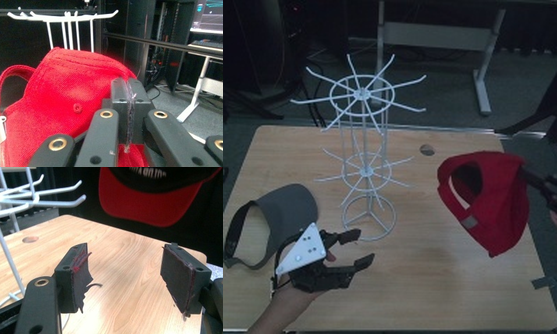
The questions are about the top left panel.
(1) From the camera's point of view, is the point at column 185, row 119 or the cap located at column 63, row 105 farther away?
Solution: the point at column 185, row 119
(2) What's the range from the camera to the point at column 41, row 49?
Solution: 1.35 m
(3) Please compute the straight-line distance between the point at column 177, row 92 and the cap located at column 63, row 105.
Solution: 2.18 m
(4) Give me the depth of the point at column 72, row 81.
Solution: 0.13 m
(5) Say which is nearer to the lens: the point at column 164, row 63 or the point at column 50, row 117.
Solution: the point at column 50, row 117
(6) Depth estimate for the point at column 177, row 92, please.
Solution: 2.09 m
(7) please estimate depth for the point at column 180, row 57
Solution: 1.64 m
